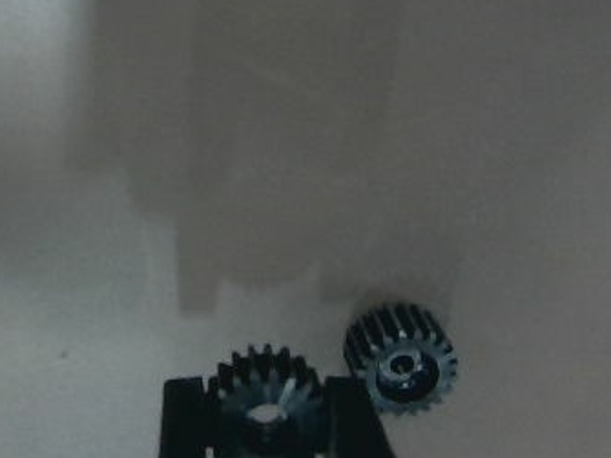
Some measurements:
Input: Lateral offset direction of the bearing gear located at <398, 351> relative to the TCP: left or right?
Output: Right
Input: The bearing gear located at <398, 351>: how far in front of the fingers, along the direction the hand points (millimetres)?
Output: 14 mm
